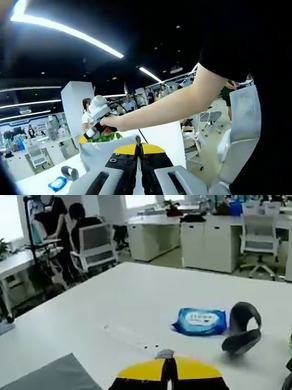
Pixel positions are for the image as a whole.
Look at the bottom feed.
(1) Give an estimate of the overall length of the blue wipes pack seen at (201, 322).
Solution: 0.172 m
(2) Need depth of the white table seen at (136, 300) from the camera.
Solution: 0.860 m
